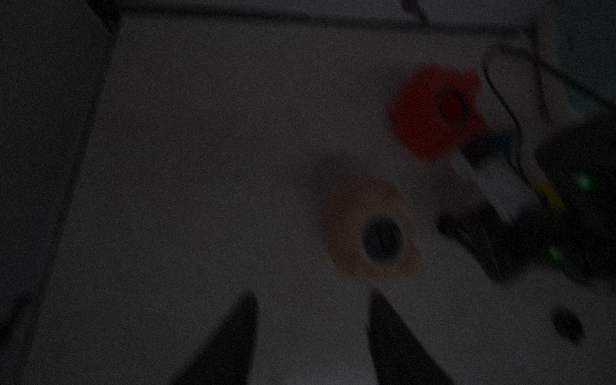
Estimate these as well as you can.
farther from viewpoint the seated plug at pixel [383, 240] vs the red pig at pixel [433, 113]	the red pig
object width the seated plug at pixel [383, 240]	4cm
